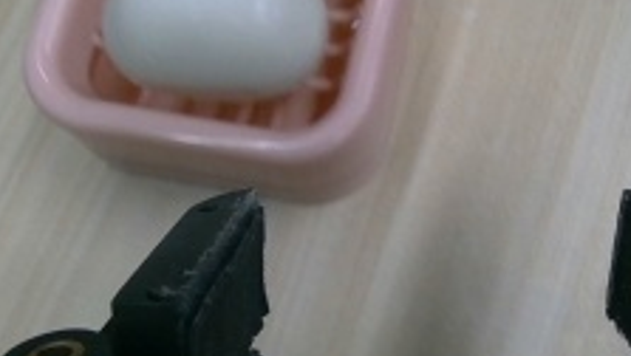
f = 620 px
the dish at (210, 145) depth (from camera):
6 in
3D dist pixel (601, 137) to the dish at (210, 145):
4 in
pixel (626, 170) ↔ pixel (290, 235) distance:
4 in
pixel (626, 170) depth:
6 in
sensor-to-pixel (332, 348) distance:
6 in
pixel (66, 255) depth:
7 in
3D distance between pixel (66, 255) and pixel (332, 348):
3 in
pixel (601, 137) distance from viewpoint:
6 in
